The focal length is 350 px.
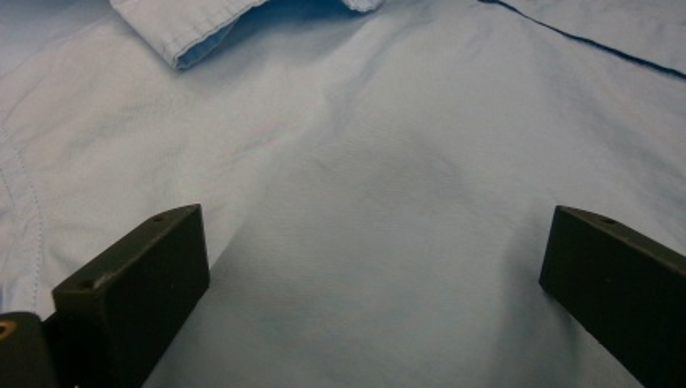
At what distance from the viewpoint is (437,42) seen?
140 mm

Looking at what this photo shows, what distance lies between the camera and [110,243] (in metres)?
0.100

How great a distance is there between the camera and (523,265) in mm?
98

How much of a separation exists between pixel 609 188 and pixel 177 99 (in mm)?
149

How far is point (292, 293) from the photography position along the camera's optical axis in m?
0.095

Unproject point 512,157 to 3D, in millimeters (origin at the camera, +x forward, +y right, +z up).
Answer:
(115, 56, 12)

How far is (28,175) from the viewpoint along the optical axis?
0.112 meters

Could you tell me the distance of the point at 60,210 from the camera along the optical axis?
0.106m

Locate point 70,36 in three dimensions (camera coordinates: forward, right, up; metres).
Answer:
(0.142, -0.111, 0.064)

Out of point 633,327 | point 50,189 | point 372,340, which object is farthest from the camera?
point 50,189

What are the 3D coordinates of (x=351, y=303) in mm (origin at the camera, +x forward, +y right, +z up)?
(94, 2, -29)

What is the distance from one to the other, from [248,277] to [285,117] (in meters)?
0.056

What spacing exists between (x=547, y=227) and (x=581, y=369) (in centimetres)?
3.8

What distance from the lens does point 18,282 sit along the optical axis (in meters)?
0.096

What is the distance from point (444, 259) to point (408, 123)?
4.9cm

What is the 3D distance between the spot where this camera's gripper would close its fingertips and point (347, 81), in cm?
5.3

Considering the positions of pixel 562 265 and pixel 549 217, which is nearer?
pixel 562 265

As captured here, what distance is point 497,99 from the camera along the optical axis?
5.00 inches

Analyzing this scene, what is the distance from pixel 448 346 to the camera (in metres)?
0.089

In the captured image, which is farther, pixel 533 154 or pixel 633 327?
pixel 533 154

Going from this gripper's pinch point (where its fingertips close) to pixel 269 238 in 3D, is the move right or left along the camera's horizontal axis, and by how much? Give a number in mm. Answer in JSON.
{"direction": "left", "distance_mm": 31}

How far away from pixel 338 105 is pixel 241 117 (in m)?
0.034

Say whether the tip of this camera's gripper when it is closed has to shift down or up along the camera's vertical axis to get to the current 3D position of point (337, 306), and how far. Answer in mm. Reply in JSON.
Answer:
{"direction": "down", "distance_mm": 22}

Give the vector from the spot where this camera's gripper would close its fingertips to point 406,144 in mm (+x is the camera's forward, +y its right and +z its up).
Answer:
(4, 12, 24)

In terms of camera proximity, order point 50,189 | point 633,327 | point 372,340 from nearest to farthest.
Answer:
1. point 633,327
2. point 372,340
3. point 50,189

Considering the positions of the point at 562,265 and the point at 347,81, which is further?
the point at 347,81

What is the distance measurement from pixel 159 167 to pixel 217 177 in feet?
0.065
